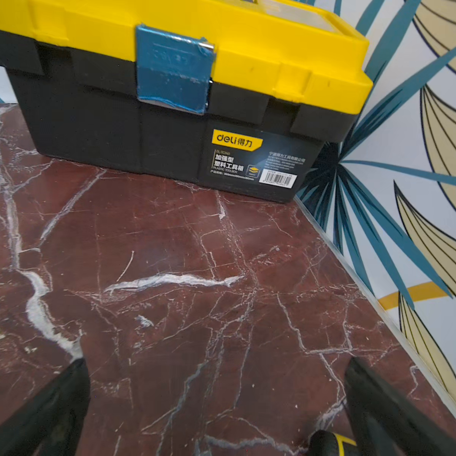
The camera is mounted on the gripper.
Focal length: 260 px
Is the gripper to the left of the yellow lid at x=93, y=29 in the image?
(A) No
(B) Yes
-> A
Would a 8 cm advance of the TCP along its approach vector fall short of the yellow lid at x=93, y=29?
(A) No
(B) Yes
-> B
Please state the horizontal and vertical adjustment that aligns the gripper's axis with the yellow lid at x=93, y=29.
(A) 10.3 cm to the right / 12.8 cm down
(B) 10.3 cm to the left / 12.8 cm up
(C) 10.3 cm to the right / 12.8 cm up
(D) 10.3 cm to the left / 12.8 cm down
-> B
